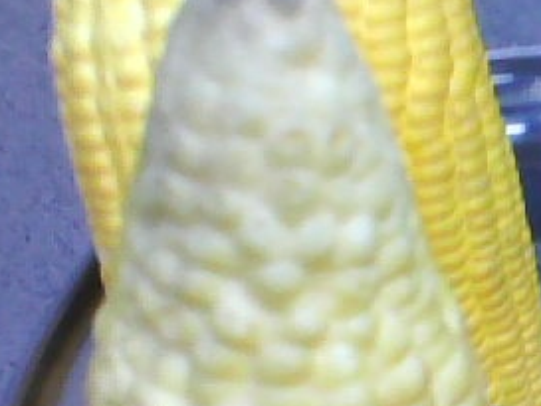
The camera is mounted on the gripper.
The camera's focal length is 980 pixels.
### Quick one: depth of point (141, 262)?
8.1 cm

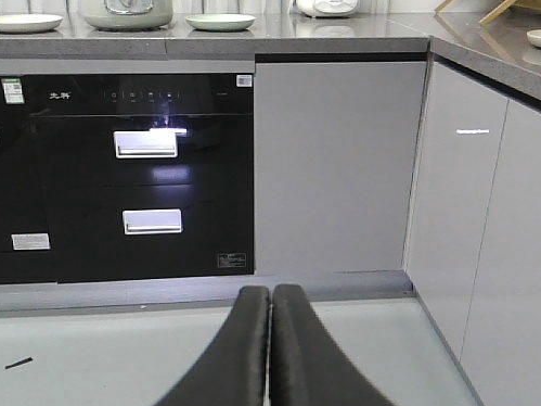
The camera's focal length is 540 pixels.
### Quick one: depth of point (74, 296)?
165.8 cm

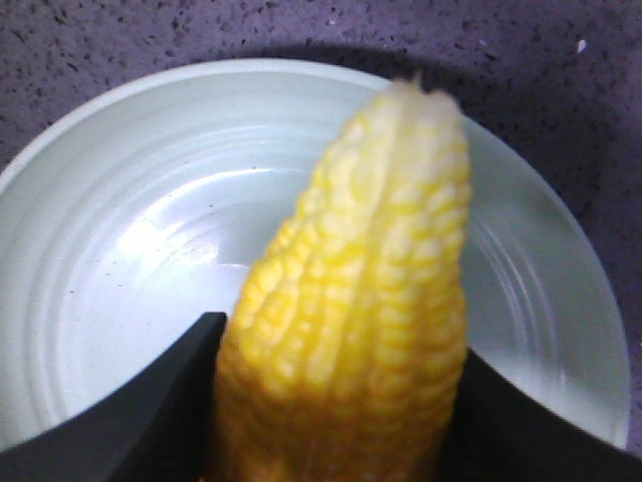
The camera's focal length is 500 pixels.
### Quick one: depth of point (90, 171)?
14.3 cm

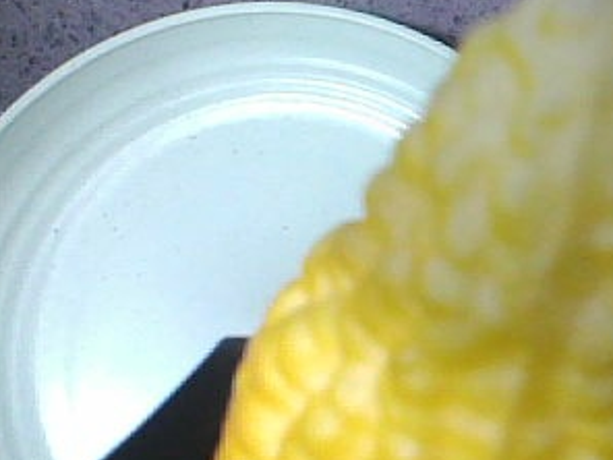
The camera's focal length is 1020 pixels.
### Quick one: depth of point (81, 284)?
30.9 cm

